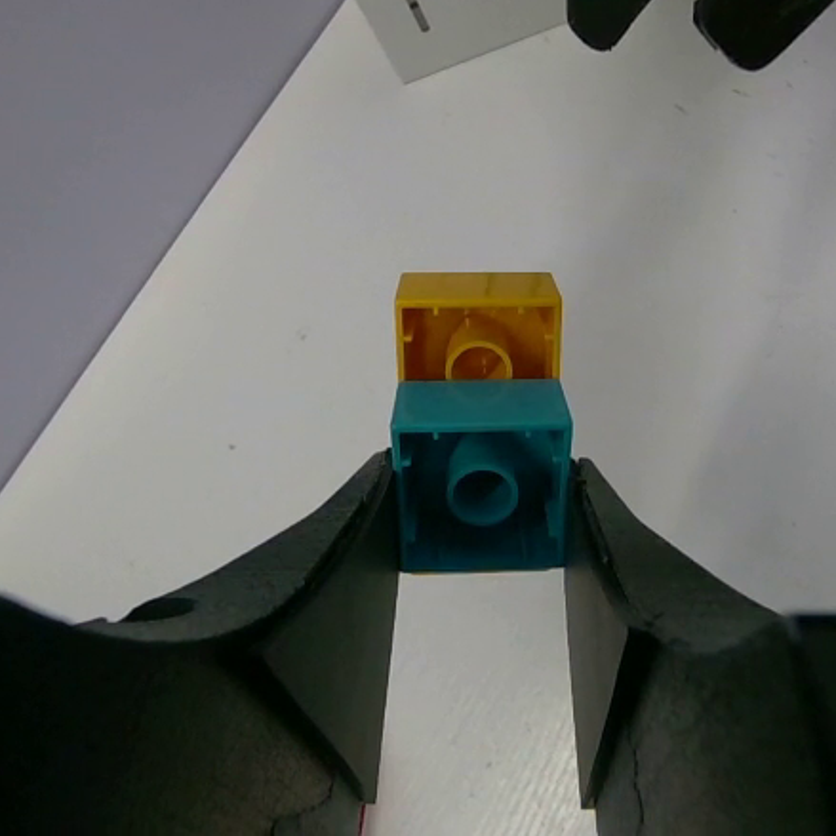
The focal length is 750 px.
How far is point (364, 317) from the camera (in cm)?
47.2
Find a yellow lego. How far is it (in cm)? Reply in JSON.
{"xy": [465, 326], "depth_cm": 14.7}
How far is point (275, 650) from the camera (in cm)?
6.6
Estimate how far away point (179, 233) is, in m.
0.544
